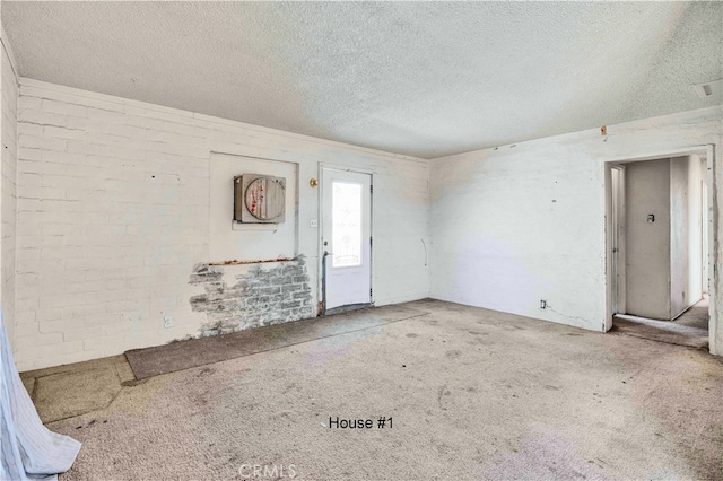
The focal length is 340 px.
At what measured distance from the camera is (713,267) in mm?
3570

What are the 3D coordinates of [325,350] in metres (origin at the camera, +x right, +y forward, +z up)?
(-0.37, 3.59, -1.16)

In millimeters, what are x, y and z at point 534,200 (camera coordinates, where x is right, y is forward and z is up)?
(2512, 4957, 581)

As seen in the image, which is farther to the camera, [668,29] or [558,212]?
[558,212]

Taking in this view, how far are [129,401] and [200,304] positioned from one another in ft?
4.96

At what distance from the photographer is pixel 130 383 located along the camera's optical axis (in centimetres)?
279

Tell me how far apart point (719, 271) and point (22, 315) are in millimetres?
6679

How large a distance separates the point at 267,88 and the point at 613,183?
5044 mm

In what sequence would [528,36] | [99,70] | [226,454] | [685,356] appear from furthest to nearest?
1. [685,356]
2. [99,70]
3. [528,36]
4. [226,454]

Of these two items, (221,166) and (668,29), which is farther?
(221,166)

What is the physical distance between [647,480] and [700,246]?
21.8 ft

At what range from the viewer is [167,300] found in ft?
12.2

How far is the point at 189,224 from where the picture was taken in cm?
387

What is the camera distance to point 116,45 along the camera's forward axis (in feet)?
8.00

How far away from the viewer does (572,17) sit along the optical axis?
2.06 meters

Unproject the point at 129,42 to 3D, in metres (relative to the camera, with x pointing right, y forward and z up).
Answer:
(-1.62, 2.39, 1.39)

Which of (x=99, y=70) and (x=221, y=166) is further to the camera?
(x=221, y=166)

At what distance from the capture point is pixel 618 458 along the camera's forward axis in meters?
1.90

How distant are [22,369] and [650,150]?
6.74m

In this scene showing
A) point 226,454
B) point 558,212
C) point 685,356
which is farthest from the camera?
point 558,212

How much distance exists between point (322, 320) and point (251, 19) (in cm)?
367

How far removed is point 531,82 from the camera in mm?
2984

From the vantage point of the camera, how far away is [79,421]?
2.24 m
